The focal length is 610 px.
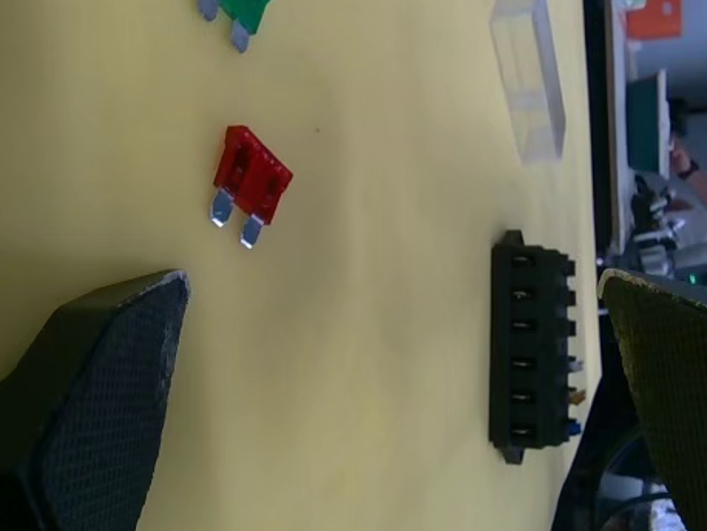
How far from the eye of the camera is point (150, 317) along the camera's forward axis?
8.2cm

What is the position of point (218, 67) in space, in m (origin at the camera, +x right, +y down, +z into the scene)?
(-0.026, -0.038, 0.115)

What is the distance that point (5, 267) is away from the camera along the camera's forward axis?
0.08 metres

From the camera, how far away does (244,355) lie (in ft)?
0.39

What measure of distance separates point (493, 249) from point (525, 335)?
4.3 centimetres

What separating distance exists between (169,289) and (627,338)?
0.07m

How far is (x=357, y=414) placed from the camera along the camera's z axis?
162mm

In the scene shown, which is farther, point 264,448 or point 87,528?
point 264,448

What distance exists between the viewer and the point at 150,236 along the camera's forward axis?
9.9 centimetres

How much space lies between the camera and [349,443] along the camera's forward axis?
158mm

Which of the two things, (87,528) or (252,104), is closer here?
(87,528)

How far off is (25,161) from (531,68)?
0.936 feet

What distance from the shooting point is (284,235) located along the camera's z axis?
5.27 inches

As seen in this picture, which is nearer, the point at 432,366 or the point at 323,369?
the point at 323,369

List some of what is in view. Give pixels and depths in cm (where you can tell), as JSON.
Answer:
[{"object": "red fuse", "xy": [253, 175], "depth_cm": 12.0}, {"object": "clear cover", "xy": [527, 90]}]

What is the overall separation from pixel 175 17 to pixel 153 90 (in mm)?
15

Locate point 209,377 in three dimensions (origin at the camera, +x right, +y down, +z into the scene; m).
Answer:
(-0.026, 0.020, 0.111)

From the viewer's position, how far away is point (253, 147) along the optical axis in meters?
0.12
